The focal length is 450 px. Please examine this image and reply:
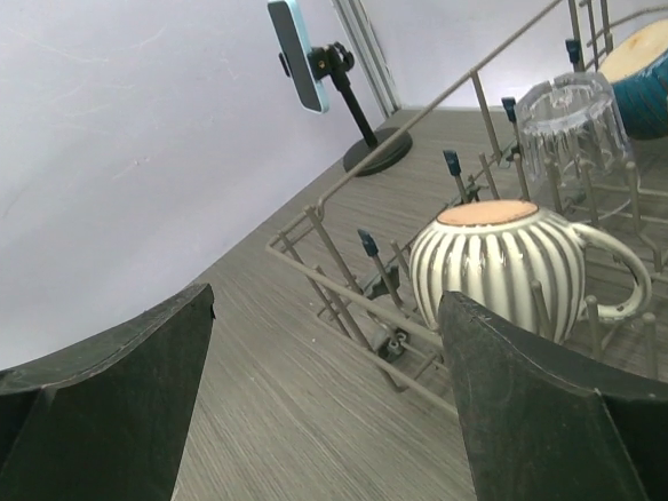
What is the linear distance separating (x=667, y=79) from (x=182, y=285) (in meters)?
0.673

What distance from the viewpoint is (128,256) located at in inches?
26.85

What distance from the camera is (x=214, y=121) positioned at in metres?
0.697

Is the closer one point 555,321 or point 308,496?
point 555,321

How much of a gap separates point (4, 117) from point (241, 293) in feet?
1.217

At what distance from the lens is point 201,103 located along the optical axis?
0.680 metres

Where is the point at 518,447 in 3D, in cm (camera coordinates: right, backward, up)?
(3.7, -8.9, -3.9)

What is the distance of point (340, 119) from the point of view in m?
0.820

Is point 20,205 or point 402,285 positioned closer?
point 402,285

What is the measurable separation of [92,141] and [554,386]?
0.678 meters

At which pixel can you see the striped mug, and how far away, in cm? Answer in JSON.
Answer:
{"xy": [496, 267], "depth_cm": 23.0}

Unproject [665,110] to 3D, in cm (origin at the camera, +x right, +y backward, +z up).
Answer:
(25.1, -33.6, 10.6)

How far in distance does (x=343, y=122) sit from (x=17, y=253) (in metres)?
0.555

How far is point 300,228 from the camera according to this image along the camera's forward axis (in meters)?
0.638

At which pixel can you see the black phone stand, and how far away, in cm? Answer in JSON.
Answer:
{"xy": [359, 124], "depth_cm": 68.1}

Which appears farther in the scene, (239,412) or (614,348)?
(239,412)

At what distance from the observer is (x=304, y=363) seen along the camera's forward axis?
0.432 metres

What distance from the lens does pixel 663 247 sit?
0.330 m

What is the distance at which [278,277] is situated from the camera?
22.38 inches
